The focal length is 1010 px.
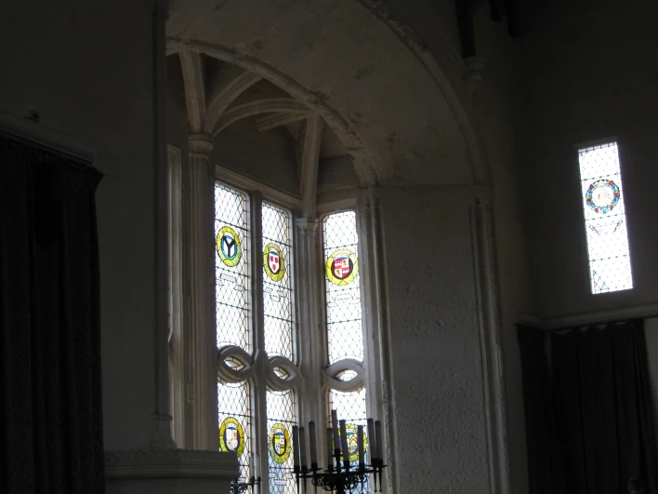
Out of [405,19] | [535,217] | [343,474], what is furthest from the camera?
[535,217]

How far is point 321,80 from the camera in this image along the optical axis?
10500mm

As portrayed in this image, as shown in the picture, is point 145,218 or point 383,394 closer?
point 145,218

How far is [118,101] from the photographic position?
20.0ft

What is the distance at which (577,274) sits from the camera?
11799mm

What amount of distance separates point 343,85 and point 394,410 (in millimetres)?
3509

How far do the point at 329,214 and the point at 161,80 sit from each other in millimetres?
8042

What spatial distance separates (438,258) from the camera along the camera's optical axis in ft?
36.7

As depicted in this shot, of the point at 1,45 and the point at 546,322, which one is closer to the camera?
the point at 1,45

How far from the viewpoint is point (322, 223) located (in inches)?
566

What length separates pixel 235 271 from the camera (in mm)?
12891

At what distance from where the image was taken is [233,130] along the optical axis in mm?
13203

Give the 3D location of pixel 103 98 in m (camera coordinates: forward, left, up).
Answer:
(6.00, 1.33, 0.88)

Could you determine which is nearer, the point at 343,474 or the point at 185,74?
the point at 343,474

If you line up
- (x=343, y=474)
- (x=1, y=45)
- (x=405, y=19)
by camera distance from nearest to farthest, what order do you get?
(x=1, y=45) → (x=343, y=474) → (x=405, y=19)

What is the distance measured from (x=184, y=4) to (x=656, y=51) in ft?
19.6

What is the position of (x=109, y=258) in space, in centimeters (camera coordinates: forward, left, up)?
(580, 126, -6)

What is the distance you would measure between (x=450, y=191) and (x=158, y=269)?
5.88 metres

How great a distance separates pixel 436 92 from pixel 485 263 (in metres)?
1.95

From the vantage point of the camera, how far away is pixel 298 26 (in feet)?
31.5

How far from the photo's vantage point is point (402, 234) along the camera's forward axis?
37.3 ft

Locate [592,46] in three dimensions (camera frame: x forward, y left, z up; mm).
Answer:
(12248, -3184, 2414)

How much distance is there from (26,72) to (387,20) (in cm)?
506
